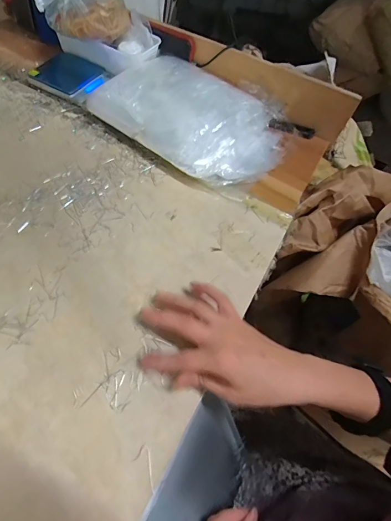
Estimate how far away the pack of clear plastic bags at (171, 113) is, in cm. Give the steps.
Opposite edges: (114, 77), (275, 166)
Physical span ≈ 30.3 cm
Span in pixels = √((275 − 114)² + (166 − 77)²) = 184 px
Focal length ≈ 330 px
Depth = focal length × physical span ÷ span in pixels = 330 × 30.3 ÷ 184 = 54.3 cm
